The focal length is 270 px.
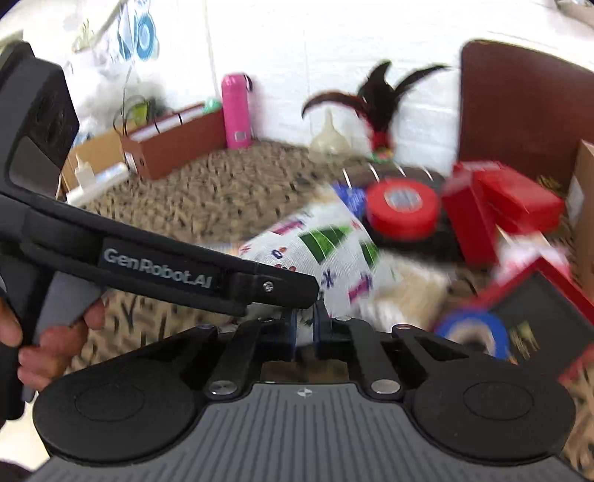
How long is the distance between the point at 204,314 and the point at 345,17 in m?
0.547

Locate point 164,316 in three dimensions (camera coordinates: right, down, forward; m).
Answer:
(-0.136, 0.075, 0.237)

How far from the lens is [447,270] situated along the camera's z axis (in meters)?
0.251

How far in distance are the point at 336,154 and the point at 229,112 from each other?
0.305 metres

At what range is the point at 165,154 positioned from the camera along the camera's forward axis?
1.820 feet

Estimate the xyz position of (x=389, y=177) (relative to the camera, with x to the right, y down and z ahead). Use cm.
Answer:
(10.4, -7.7, 32.3)

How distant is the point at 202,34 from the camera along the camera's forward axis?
61.3cm

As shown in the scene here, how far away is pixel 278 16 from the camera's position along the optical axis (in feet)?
1.539

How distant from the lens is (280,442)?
0.040 meters

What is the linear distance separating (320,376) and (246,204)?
0.283 meters

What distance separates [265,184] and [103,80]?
838mm

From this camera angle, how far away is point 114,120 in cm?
75.8

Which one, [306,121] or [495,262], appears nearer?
[495,262]

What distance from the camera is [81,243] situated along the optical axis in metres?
0.066

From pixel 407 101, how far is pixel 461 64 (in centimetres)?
13.0

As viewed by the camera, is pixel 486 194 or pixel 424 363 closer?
pixel 424 363

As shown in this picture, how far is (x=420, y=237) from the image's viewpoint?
0.791 ft

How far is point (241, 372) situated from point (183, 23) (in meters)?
0.997

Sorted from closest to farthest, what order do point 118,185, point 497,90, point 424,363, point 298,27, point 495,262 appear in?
point 424,363, point 495,262, point 497,90, point 298,27, point 118,185

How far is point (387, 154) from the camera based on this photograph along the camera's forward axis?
0.502m

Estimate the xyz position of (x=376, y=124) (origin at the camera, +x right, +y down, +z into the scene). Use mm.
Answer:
(130, -209, 462)

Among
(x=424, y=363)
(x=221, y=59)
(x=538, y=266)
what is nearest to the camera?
(x=424, y=363)

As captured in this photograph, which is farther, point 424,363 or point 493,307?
point 493,307
